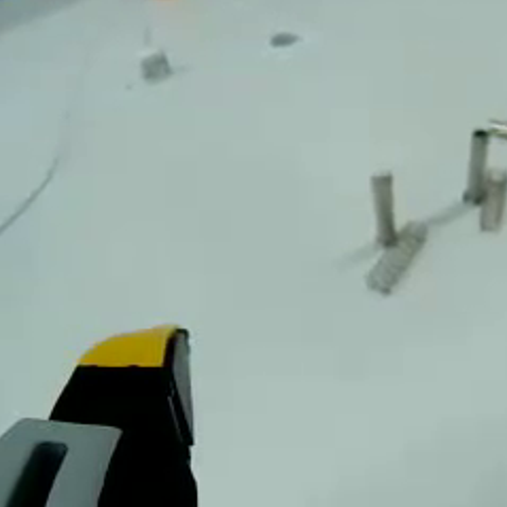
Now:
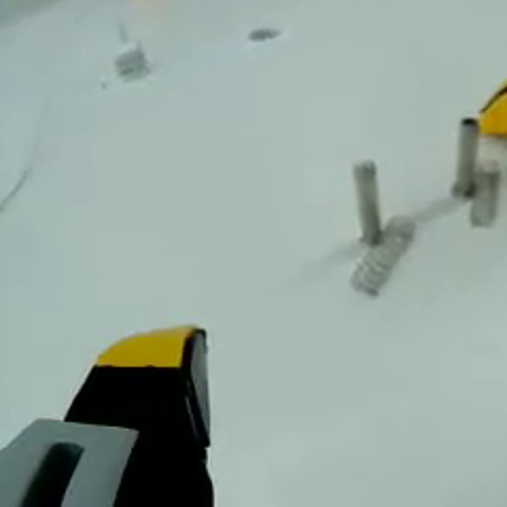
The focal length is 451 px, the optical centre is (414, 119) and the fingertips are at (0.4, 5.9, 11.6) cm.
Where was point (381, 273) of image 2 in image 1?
[395, 274]
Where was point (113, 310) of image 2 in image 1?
[132, 305]
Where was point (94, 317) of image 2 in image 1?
[114, 307]
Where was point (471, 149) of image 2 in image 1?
[482, 158]
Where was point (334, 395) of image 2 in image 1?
[347, 388]
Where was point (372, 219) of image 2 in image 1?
[387, 224]
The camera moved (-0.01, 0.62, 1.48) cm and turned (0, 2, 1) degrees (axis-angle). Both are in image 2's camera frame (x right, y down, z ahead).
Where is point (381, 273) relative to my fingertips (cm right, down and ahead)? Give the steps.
Same point in image 1: (395, 274)
Lens distortion: small
Without the rotation = (395, 274) rotated by (0, -2, -1) degrees = (382, 275)
Shift in y = 275 - 273 = 2 px, too small to triangulate
Depth by eye ~ 25.0 cm
Right of the camera ~ -1.9 cm
Down from the camera ~ 8.9 cm
Offset = (right, down, depth) - fingertips = (-1.9, 8.9, 25.0) - (0.4, 5.9, 11.6) = (-2.3, 3.0, 13.4) cm
Between the fingers? no
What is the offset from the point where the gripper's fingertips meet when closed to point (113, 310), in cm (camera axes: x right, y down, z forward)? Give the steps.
Same point in image 1: (132, 305)
Lens distortion: too large to triangulate
Depth by eye ~ 21.3 cm
Right of the camera ~ -18.5 cm
Down from the camera ~ 11.8 cm
Offset = (right, down, depth) - fingertips = (-18.5, 11.8, 21.3) - (0.4, 5.9, 11.6) = (-18.9, 5.9, 9.7) cm
Between the fingers? no
